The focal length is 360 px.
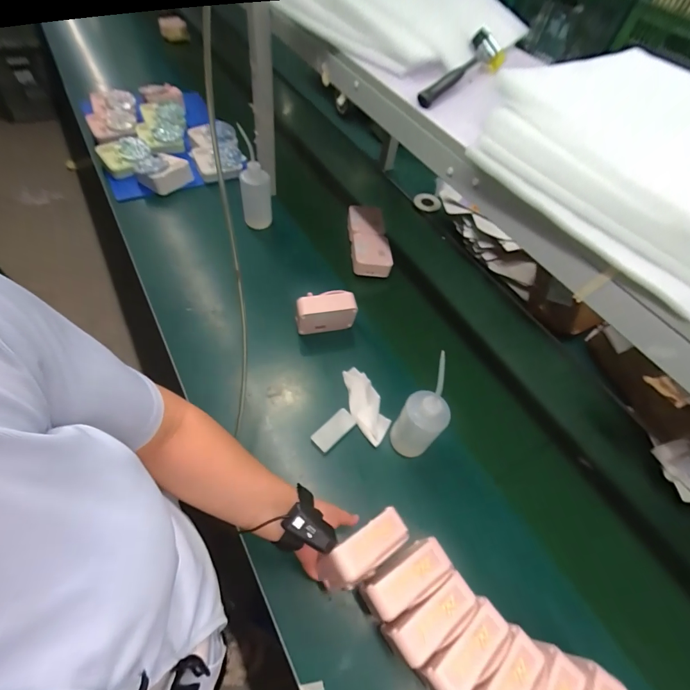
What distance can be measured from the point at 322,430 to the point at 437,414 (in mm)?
226

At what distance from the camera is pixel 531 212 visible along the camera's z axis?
0.43m

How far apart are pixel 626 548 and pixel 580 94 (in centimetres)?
68.3

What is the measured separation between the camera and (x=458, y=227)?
3.369 ft

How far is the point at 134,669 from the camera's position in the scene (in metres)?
0.22

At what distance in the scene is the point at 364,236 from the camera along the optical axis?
95.9 centimetres

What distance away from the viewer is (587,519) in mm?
577

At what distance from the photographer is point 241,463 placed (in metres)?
0.45

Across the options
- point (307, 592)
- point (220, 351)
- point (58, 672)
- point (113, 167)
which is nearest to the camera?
point (58, 672)

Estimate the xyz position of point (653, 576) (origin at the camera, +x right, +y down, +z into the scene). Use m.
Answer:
(0.457, 0.343, 0.530)

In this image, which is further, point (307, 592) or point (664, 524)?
point (664, 524)

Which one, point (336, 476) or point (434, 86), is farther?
point (336, 476)

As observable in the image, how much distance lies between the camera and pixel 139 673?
22.2 centimetres

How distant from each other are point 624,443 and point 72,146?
9.222 ft

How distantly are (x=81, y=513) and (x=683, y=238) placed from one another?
0.51m

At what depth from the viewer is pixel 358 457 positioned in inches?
26.73

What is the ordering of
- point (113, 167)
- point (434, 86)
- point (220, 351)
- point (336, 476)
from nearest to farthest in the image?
point (434, 86) < point (336, 476) < point (220, 351) < point (113, 167)

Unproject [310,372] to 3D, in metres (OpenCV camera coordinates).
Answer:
(-0.074, 0.058, 0.757)

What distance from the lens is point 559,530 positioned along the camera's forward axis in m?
0.59

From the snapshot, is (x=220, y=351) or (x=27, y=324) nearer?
(x=27, y=324)

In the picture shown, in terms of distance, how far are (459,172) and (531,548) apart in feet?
1.97

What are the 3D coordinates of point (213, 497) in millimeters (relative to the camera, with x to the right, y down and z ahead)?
(-156, 180, 424)

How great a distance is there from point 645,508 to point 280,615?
2.370 feet
